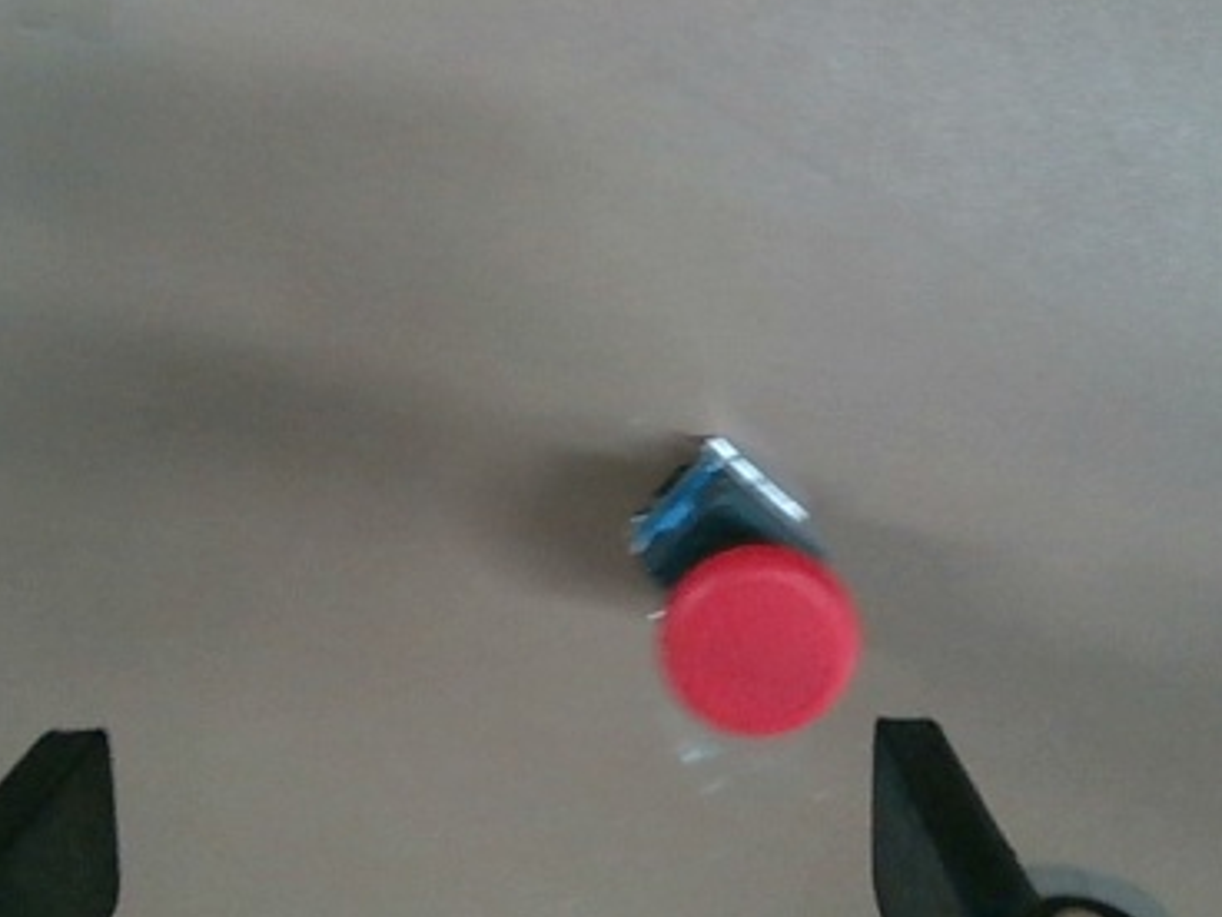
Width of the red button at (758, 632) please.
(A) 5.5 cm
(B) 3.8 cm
B

